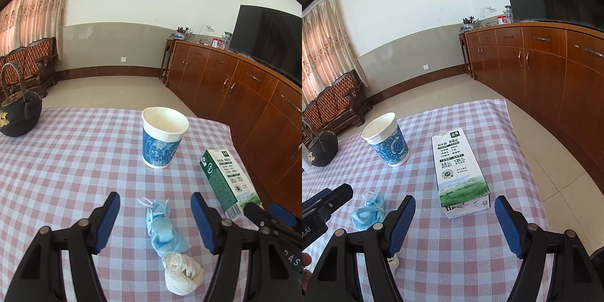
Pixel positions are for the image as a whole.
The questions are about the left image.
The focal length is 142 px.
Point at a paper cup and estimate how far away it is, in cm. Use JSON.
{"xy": [161, 137], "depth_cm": 18.2}
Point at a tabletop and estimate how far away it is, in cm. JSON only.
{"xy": [42, 162], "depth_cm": 20.4}
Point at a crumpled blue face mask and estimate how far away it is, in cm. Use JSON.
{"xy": [163, 229], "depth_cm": 12.7}
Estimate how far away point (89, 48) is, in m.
1.54
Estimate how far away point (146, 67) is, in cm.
208.3
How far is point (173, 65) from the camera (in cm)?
164.1
